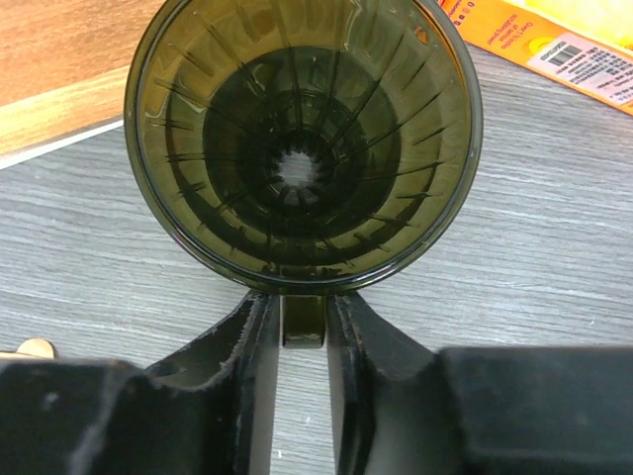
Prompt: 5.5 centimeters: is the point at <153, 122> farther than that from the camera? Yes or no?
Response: Yes.

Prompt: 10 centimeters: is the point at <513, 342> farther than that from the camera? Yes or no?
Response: Yes.

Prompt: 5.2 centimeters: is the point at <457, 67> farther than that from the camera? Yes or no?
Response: Yes.

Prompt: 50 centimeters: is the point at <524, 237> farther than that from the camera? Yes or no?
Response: No.

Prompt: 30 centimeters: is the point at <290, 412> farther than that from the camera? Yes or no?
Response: No.

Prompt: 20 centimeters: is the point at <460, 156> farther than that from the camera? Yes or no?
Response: No.

